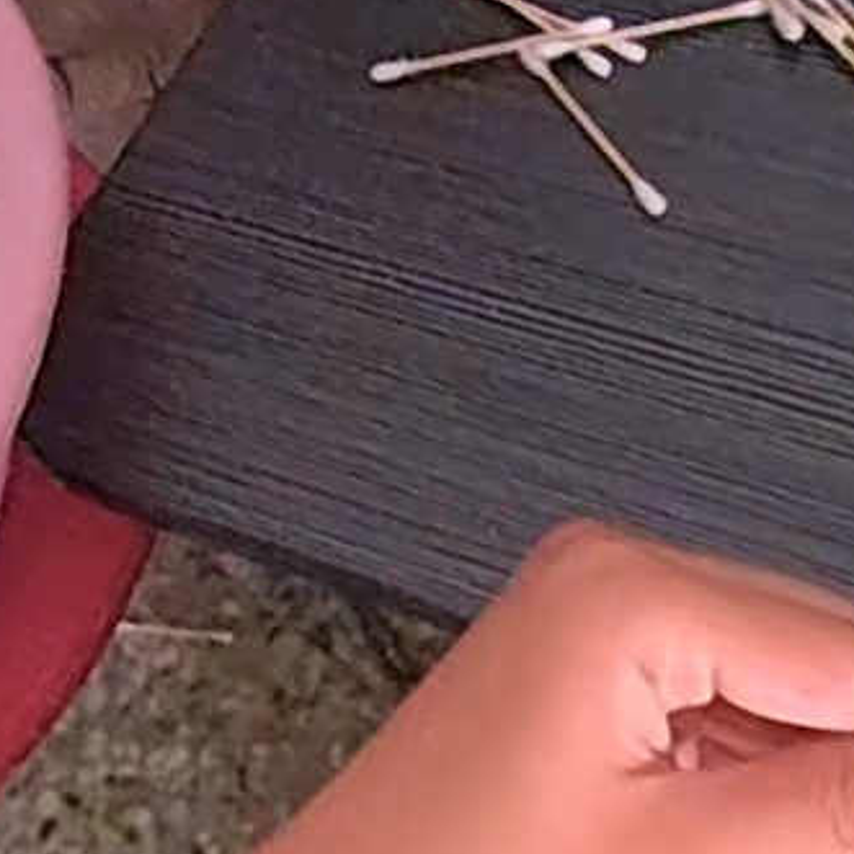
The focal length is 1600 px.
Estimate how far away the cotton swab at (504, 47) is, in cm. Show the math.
Opposite edges: (369, 80), (613, 29)
Actual size ~ 7.2 cm
Size in the image = sqrt((613 - 369)**2 + (80 - 29)**2) = 249 px
Depth = focal length * actual size / size in the image = 1600 * 7.2 / 249 = 46.3 cm
